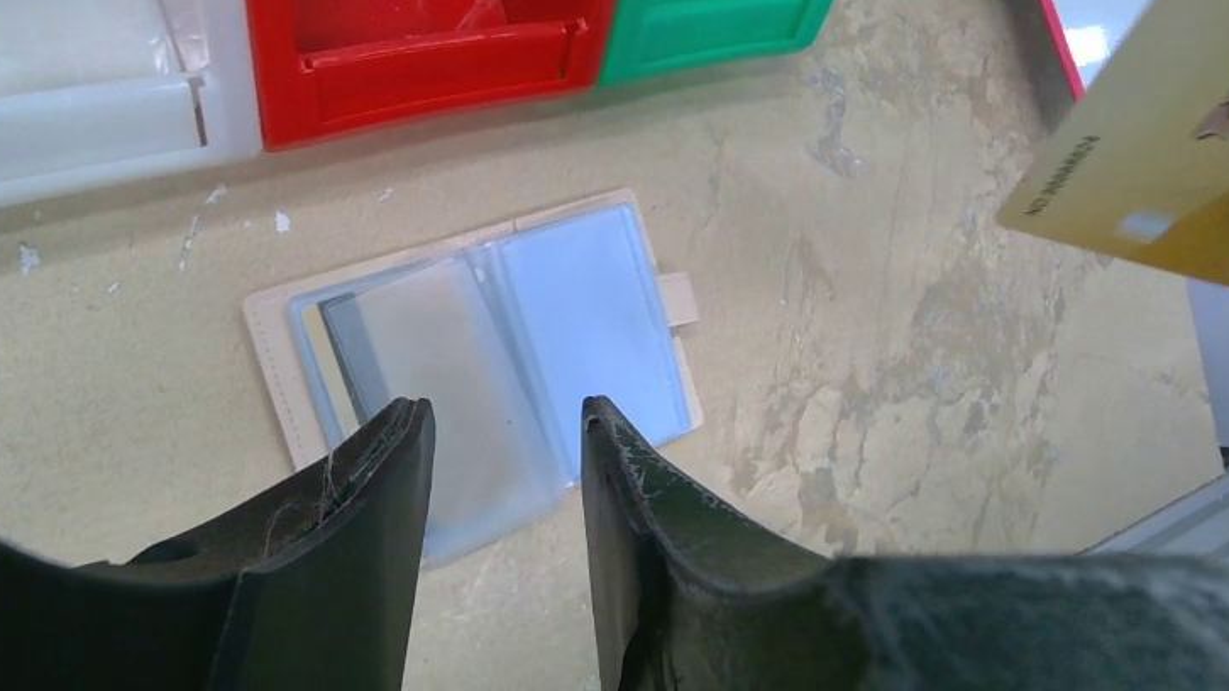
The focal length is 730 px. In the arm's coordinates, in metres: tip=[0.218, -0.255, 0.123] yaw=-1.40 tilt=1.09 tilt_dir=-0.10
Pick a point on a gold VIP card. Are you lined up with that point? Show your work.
Gold VIP card: at (1131, 190)
Where the gripper would land if lowered vertically: (368, 420)
Error right in the picture ≈ 0.118 m
Error up in the picture ≈ 0.048 m
Picture right, in the arm's axes = (cos(yaw), sin(yaw)) = (cos(-1.40), sin(-1.40)) = (0.170, -0.985)
Picture up, in the arm's axes = (-sin(yaw), cos(yaw)) = (0.985, 0.170)
Move = error right · picture right + error up · picture up = 0.118 · (0.170, -0.985) + 0.048 · (0.985, 0.170) = (0.067, -0.108) m
Goal = tip + move = (0.218, -0.255) + (0.067, -0.108) = (0.285, -0.363) m
Distance to move = √(0.067² + (-0.108)²) = 0.127 m
Lined up (within 0.02 m)? 0.127 ≥ 0.02, so no
